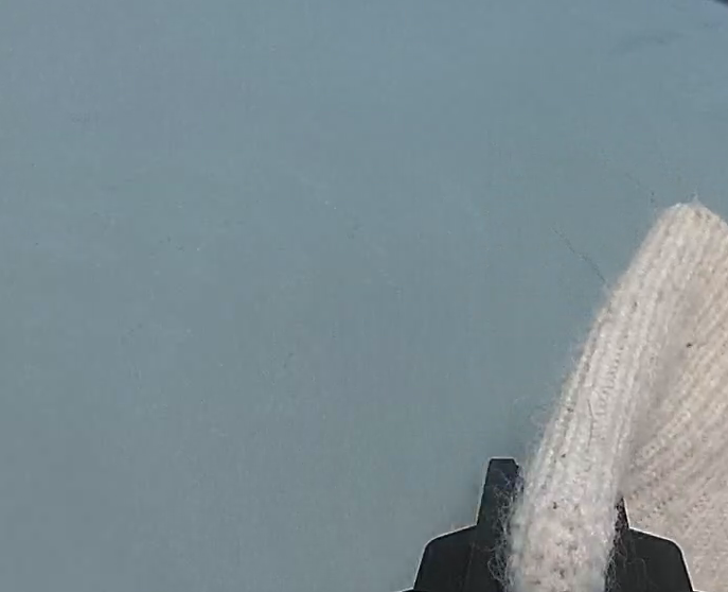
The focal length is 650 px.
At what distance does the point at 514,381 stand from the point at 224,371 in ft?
0.39

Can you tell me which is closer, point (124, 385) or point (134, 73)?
point (124, 385)

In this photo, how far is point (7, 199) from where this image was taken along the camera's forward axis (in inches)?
11.55

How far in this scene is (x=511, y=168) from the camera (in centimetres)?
35.2

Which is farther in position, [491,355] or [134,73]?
[134,73]

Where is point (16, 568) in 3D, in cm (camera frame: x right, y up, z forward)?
(-13.3, -9.3, 19.9)

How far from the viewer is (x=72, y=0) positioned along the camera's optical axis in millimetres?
400

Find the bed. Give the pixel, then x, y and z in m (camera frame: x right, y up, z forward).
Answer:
(171, 263), at (-0.087, 0.014, 0.283)

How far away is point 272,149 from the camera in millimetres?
335

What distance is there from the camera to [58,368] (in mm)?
247

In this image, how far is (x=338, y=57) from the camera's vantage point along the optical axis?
0.39 meters

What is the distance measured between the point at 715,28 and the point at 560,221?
37.4 cm

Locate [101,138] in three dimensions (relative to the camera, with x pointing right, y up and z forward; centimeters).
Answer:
(-14.5, 8.1, 32.5)

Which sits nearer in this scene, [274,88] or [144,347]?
[144,347]

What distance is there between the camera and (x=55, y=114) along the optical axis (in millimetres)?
332

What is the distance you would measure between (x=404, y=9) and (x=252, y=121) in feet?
0.56

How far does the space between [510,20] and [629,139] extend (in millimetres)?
141

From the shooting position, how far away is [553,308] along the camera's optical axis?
0.29m
